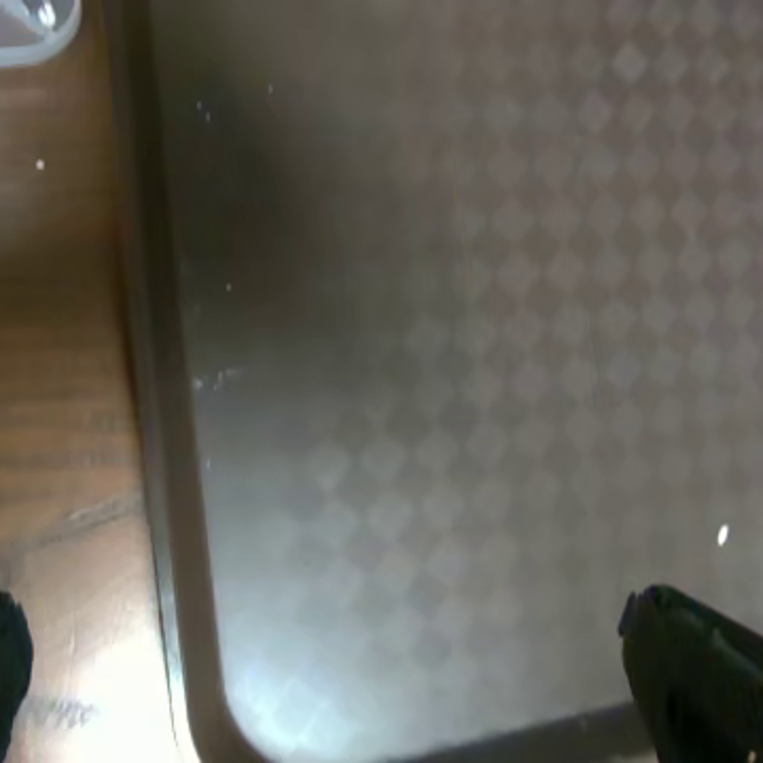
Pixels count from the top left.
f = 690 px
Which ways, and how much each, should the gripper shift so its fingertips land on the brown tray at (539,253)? 2.9 inches right, 0.4 inches up, 6.0 inches forward.
